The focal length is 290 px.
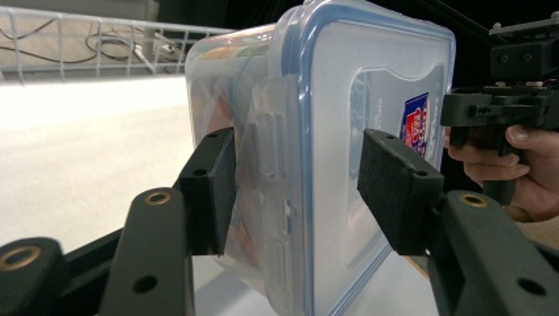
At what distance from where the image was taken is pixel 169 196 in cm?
7.5

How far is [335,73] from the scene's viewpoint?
106 mm

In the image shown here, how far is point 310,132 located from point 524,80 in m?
0.274

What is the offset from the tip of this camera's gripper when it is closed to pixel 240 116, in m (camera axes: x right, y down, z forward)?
(-0.021, -0.013, 0.013)

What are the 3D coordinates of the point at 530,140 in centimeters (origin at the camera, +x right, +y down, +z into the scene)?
(19.3, -1.4, 21.8)

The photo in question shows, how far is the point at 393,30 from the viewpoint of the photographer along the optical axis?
0.148 meters

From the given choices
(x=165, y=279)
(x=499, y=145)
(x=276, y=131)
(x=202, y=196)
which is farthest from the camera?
(x=499, y=145)

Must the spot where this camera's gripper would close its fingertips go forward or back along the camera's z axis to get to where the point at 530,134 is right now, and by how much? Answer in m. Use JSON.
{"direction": "forward", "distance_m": 0.110}

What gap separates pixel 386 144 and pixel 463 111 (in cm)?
15.0

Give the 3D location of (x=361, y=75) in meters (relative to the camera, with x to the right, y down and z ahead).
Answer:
(0.037, -0.037, 0.128)

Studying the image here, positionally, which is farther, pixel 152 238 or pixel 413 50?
pixel 413 50

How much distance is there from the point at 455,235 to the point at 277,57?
7.2cm

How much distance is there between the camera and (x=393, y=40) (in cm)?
15.1

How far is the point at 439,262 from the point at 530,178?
0.269 m

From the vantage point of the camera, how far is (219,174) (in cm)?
8.7

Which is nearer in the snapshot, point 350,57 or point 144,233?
point 144,233

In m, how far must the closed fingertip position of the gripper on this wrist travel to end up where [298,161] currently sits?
0.010

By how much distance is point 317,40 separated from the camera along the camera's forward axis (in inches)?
3.71

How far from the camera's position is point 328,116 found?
0.354 feet

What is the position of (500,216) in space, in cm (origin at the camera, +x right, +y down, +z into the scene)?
(5.3, 1.4, 6.8)

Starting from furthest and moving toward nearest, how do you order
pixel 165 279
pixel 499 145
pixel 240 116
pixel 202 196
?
pixel 499 145 → pixel 240 116 → pixel 202 196 → pixel 165 279

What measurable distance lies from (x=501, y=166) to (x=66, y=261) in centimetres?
30.7

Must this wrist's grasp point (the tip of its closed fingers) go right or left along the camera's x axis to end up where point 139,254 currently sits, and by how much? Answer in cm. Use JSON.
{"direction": "left", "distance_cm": 3.2}

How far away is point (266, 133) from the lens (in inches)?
4.07

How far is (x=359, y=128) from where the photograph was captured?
0.444ft

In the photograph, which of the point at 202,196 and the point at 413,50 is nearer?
the point at 202,196

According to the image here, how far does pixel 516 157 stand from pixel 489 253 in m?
0.248
